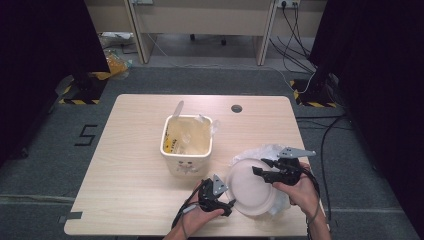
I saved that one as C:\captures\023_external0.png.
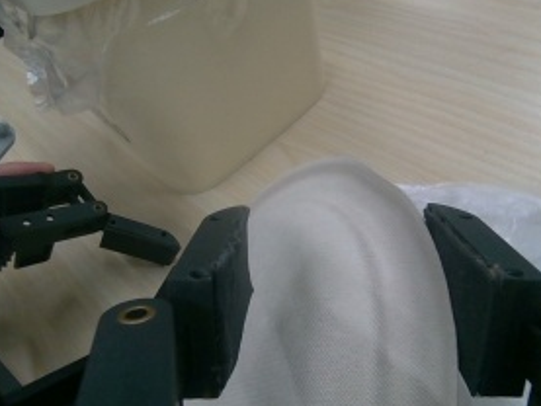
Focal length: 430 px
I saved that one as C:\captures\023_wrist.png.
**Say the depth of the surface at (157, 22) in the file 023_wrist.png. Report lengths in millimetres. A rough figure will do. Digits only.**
199

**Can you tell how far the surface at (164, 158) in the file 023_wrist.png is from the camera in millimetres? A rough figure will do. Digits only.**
257

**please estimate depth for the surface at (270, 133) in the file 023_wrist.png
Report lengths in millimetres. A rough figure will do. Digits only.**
287

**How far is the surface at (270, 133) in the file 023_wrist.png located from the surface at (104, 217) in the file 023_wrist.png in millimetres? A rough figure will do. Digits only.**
119

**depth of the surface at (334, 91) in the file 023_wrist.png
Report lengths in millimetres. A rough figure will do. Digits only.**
311

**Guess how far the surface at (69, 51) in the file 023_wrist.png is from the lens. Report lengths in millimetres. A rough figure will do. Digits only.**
199

